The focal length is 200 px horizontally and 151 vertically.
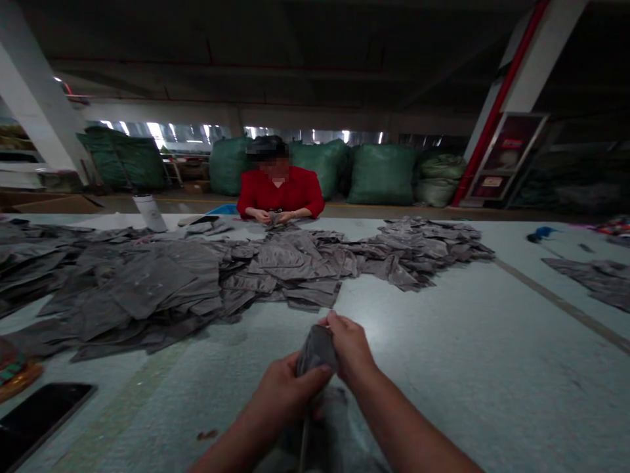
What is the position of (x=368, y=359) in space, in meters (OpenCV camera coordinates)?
(0.074, 0.220, 0.275)

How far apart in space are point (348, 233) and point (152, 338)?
783 mm

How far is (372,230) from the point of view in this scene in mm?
1071

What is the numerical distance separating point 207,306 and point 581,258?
1.410 m

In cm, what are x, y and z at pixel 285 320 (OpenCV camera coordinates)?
(-6.6, 25.4, 47.8)

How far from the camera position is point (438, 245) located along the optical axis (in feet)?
2.303

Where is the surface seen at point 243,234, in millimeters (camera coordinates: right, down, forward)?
(-321, -17, 948)

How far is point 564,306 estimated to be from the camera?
0.501 m

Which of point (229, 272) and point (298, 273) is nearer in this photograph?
point (229, 272)

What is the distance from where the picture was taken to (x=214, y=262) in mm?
518

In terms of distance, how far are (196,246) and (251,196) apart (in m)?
0.723

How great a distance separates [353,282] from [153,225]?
1.000 m

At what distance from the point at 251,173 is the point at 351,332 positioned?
1133 millimetres

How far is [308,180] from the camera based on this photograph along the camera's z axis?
1.169 metres

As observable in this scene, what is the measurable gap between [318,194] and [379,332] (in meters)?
0.964

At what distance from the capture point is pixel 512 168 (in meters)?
4.151

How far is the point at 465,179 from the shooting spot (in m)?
4.179

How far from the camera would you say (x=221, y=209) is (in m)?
2.223

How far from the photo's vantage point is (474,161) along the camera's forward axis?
3921 mm
